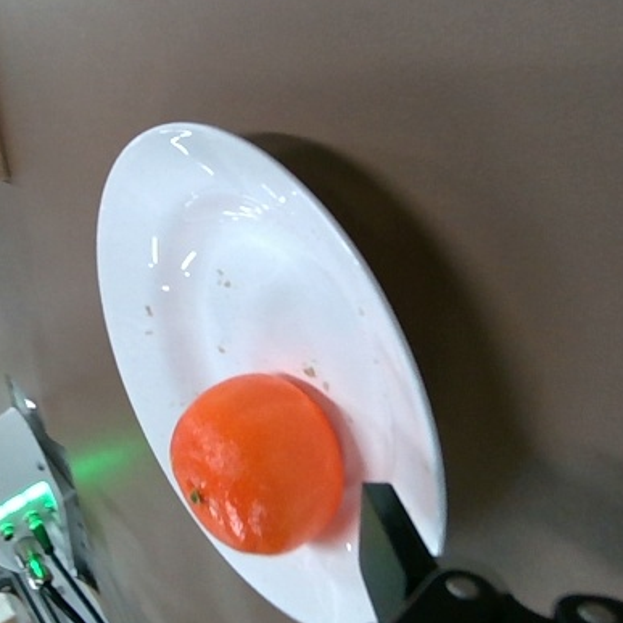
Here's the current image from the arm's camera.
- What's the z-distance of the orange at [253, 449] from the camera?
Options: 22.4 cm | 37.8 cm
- 22.4 cm
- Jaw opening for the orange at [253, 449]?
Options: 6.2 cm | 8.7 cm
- 6.2 cm
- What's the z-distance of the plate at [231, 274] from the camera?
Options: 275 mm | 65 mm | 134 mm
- 275 mm
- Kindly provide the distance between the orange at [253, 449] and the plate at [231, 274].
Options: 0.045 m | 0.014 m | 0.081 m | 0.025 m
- 0.081 m
